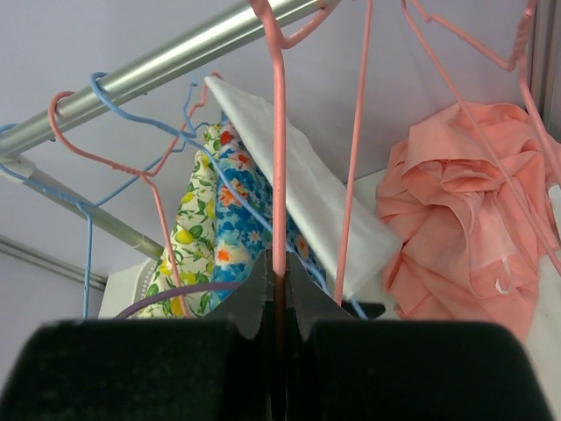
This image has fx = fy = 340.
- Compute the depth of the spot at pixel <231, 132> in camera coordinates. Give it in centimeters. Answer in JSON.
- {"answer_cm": 46.1}
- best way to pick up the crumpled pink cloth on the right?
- Pinch a raised fold and lift slowly
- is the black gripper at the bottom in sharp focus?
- No, it's blurry
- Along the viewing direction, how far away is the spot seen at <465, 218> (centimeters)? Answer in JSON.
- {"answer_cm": 58.1}
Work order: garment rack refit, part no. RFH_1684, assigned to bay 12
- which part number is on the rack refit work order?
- RFH_1684
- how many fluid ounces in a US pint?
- 16 US fluid ounces
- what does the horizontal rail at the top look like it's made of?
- It looks like shiny metal, probably steel or chrome-plated.
